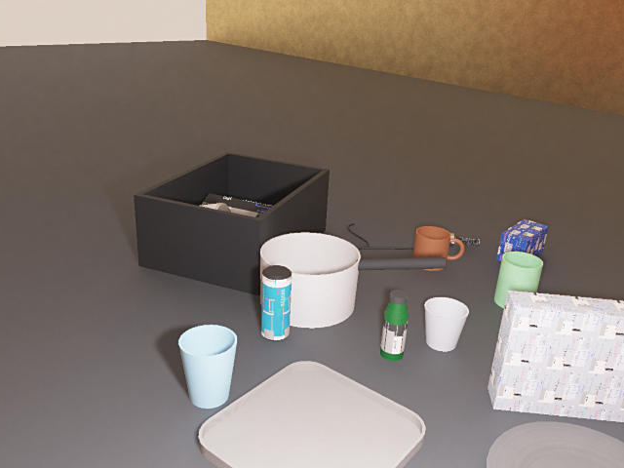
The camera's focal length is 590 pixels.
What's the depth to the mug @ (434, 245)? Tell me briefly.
Looks like 1.37 meters.
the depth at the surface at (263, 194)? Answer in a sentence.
The depth is 1.61 meters.
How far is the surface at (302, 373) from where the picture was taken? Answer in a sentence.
That's 1.00 meters.
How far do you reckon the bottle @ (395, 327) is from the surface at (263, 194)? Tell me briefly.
Best guess: 0.70 meters.
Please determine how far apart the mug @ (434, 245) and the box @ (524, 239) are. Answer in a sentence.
I'd say 0.23 meters.
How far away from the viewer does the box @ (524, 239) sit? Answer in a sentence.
Its depth is about 1.41 meters.
